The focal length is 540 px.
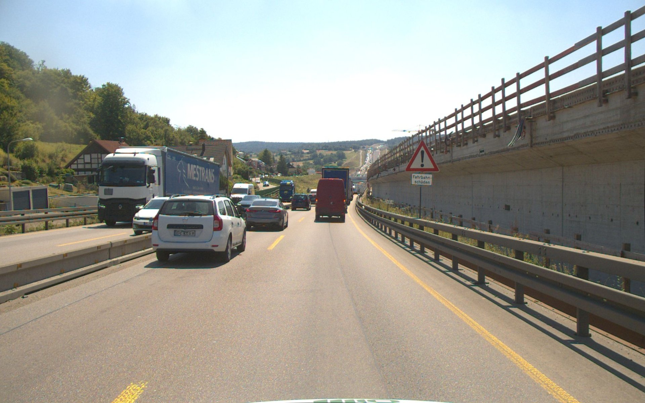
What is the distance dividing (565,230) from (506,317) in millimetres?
10721

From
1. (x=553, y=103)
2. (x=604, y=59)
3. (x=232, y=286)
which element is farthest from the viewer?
(x=553, y=103)

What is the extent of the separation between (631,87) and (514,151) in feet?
23.1

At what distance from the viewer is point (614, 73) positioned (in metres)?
11.9

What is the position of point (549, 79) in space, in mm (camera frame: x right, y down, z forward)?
(6103, -3127, 14926)

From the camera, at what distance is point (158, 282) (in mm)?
9747

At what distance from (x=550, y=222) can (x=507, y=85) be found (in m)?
4.57

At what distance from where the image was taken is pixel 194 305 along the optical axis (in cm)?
785

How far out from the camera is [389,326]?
662cm

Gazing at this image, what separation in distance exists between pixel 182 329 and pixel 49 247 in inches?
495

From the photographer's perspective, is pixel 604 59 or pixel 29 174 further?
pixel 29 174

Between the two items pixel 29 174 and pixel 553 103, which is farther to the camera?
pixel 29 174

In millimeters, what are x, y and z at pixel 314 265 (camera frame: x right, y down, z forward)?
(-294, 1488, 12544)

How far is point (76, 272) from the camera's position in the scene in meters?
10.1

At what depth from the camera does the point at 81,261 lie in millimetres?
10397

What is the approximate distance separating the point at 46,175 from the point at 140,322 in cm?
8130

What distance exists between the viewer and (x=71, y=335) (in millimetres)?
5980

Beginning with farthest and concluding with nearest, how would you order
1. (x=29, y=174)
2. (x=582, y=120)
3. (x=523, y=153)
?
(x=29, y=174) → (x=523, y=153) → (x=582, y=120)

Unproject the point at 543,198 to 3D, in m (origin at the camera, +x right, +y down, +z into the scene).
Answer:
(7.28, 0.02, 18.29)

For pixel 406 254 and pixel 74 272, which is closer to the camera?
pixel 74 272

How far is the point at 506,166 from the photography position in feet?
69.3

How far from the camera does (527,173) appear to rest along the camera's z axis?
19.8m

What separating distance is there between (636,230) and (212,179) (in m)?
31.9
